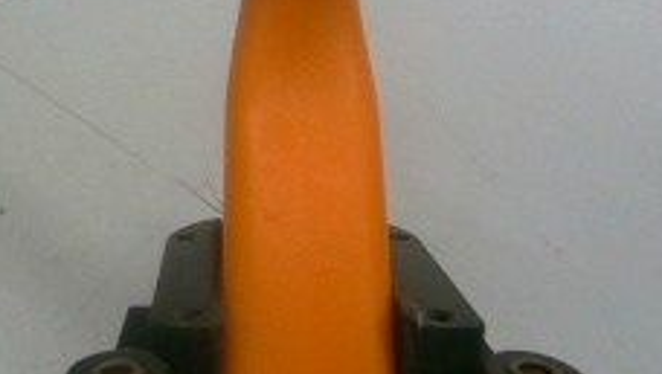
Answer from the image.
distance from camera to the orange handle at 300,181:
9.1 centimeters
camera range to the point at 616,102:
26.3 centimeters
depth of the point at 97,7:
27.1 centimeters
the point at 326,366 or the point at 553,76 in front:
the point at 326,366
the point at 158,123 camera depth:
24.0 centimeters
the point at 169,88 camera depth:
25.0 centimeters
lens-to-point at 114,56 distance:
25.6 centimeters
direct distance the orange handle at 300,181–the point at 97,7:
22.0 centimeters
